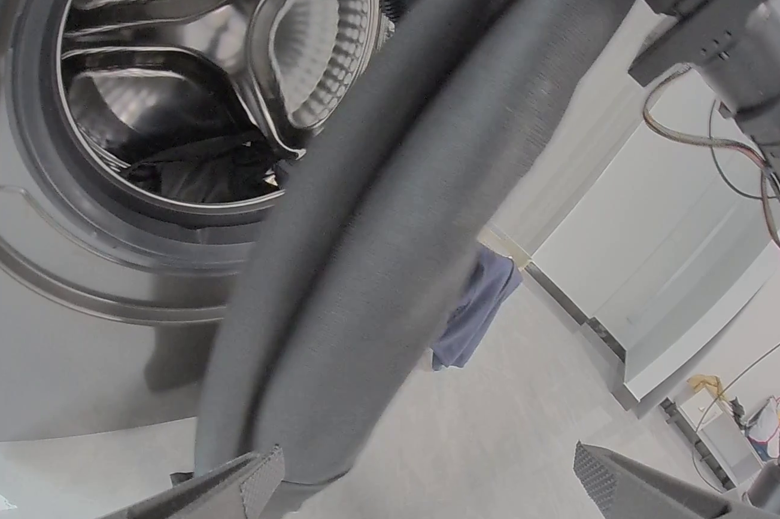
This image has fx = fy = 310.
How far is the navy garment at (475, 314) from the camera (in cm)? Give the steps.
True size ≈ 28.3 cm
Edge pixels: (452, 366), (503, 256)
Apparent size = √((503 - 452)² + (366 - 256)²) = 121 px
Depth = focal length · true size / apparent size = 310 · 28.3 / 121 = 72.5 cm
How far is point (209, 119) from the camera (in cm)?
37.2
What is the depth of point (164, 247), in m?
0.20
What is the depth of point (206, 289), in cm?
25.8
